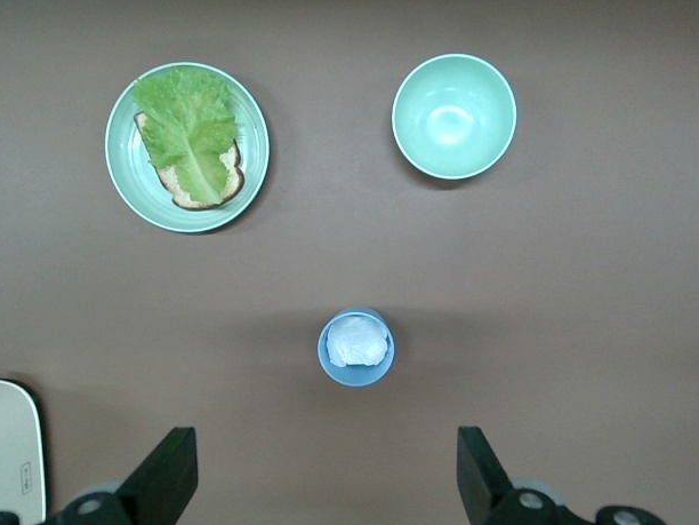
Tell me the distance between the spot at column 127, row 29 and the cup seen at column 356, row 347.
(a) 476 millimeters
(b) 320 millimeters
(a)
what's the real distance the spot at column 241, row 41 to the spot at column 672, row 350
(a) 361 millimeters
(b) 652 millimeters
(b)
What depth would a depth sensor at the camera report for the cup seen at column 356, row 347?
(a) 236 millimeters
(b) 494 millimeters
(b)
From where this photo was taken, how far away is the spot at column 241, row 41?
(a) 1047 millimeters
(b) 541 millimeters
(b)
What's the distance between the spot at column 674, row 222 and the spot at column 48, row 268?
(a) 1325 millimeters
(b) 787 millimeters
(b)
is the spot at column 287, row 285 further away than 300 millimeters from cam
(a) Yes
(b) No
(a)
